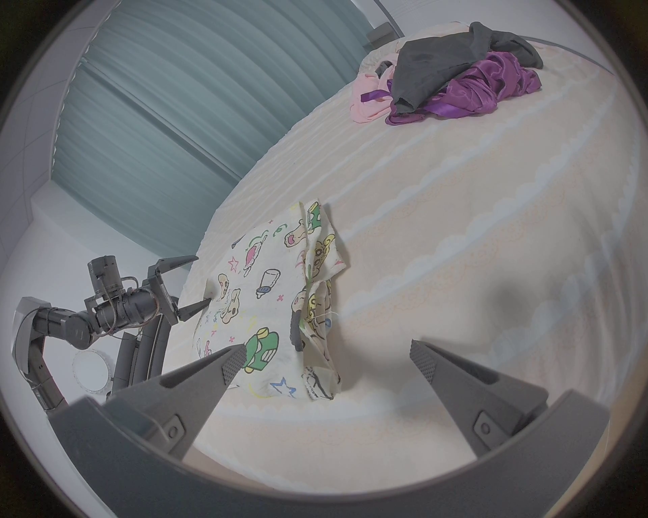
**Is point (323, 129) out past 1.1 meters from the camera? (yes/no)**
no

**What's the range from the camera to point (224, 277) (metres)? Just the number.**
0.253

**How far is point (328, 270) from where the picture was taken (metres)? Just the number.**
0.163

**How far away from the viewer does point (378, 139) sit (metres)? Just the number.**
0.244

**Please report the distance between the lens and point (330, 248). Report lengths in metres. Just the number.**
0.174

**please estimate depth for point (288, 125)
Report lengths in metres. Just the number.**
1.189

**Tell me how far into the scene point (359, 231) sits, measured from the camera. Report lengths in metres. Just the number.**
0.180

